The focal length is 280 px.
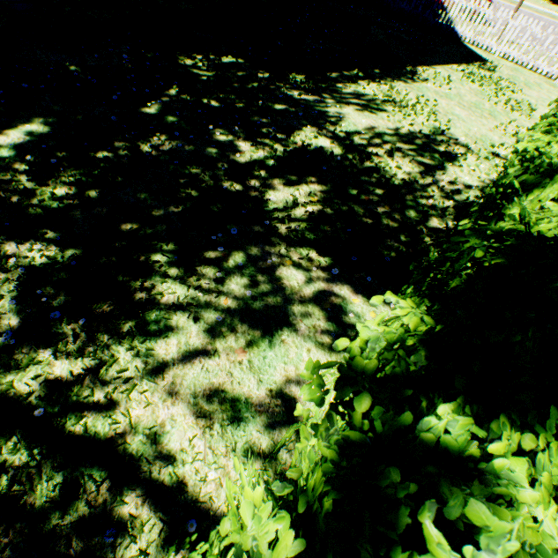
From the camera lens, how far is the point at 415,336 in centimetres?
205

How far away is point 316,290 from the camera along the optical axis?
3.96 meters

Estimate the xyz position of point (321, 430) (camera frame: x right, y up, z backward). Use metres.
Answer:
(0.16, -0.56, -1.04)

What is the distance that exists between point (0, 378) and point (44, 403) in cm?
54

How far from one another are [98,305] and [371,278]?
3.63 metres

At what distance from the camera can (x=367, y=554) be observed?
0.91m

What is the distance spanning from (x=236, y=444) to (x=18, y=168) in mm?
5158

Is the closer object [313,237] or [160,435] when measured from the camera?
[160,435]

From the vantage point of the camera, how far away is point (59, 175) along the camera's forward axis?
14.4ft

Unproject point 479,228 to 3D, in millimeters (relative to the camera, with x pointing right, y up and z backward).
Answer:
(1068, 268, -1510)

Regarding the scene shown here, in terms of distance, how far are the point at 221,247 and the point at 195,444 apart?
8.08 ft

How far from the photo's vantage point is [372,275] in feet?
14.0

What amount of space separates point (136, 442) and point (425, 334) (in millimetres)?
2756

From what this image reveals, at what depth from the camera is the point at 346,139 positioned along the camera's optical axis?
6.31 meters

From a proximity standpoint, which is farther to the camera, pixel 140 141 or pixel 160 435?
pixel 140 141

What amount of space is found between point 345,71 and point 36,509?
10869 millimetres

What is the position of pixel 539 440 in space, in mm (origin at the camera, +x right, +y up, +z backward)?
(912, -564, -989)

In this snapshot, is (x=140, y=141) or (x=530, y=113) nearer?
(x=140, y=141)

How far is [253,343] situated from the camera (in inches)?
134

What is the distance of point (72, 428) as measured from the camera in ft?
8.72

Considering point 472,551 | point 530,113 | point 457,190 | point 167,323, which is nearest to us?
point 472,551

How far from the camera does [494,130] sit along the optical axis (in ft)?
25.4

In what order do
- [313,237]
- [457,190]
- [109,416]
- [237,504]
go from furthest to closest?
[457,190] → [313,237] → [109,416] → [237,504]
